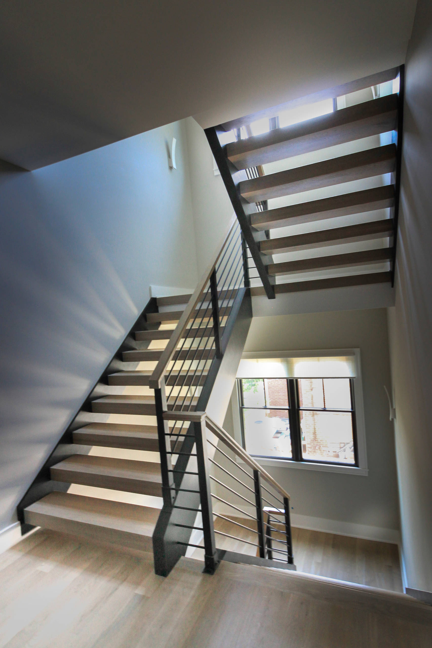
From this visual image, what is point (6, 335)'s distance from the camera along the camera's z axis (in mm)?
2416

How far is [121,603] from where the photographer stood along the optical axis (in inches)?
70.3

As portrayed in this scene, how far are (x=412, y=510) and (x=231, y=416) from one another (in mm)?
3127

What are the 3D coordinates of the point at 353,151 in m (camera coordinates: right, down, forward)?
(1.69, -2.13, 4.51)

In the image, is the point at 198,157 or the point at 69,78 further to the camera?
the point at 198,157

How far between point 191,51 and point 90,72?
433mm

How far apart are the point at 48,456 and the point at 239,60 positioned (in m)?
2.80

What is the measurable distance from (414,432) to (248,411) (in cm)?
344

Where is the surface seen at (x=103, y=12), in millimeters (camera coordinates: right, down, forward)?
(-388, -1074, 1263)

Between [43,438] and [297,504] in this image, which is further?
[297,504]

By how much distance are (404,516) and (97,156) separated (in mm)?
4454

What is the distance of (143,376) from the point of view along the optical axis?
320 cm

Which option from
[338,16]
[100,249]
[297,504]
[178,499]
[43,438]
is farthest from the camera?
[297,504]

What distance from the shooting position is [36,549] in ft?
7.58

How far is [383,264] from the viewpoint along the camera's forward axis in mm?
3986

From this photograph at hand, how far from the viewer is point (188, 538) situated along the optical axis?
84.5 inches

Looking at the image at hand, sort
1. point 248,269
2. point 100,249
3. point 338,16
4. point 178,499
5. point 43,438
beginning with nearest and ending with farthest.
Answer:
point 338,16 < point 178,499 < point 43,438 < point 100,249 < point 248,269

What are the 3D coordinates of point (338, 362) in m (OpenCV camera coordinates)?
(1.63, 0.51, 4.85)

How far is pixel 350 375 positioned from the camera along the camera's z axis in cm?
480

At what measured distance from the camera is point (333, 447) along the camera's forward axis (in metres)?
5.02

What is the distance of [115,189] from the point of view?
365 cm

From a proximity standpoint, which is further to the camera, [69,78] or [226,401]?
[226,401]

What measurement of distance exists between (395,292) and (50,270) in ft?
8.90
